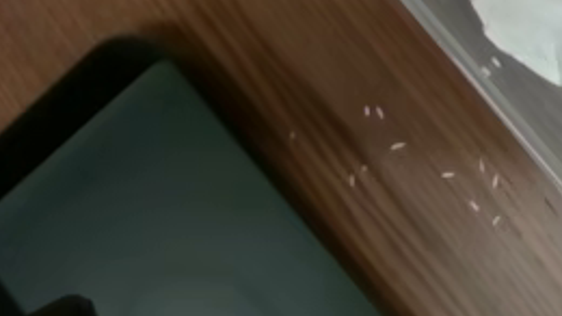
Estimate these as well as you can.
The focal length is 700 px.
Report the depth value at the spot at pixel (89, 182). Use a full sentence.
From the viewpoint of this photo, the spot at pixel (89, 182) is 391 mm away.

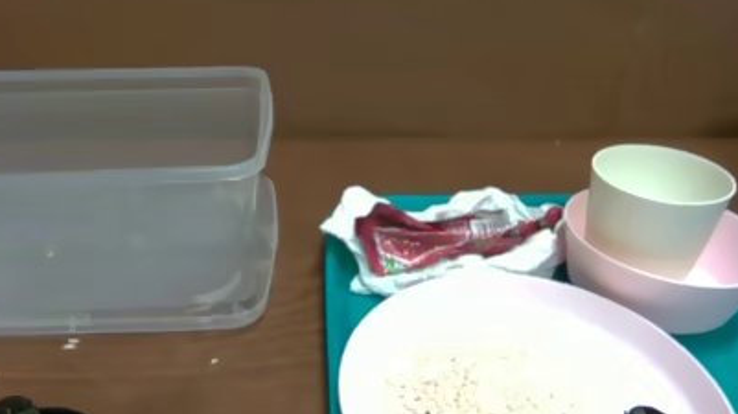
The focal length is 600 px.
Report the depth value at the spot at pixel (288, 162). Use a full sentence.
From the viewpoint of this photo, the spot at pixel (288, 162) is 560 mm away.

